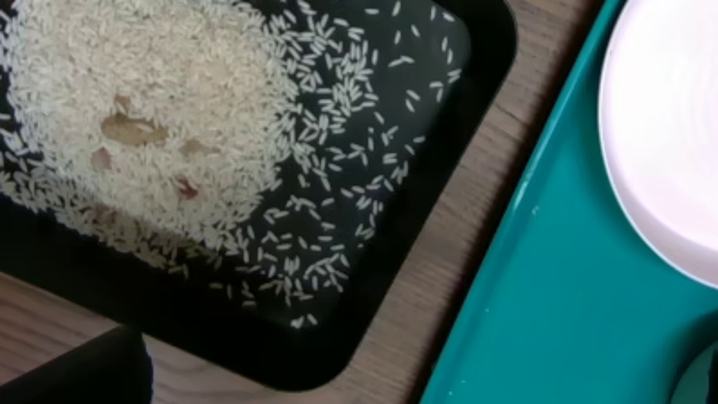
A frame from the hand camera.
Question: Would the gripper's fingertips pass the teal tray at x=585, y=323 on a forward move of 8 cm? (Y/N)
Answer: N

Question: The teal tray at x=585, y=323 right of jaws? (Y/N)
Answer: Y

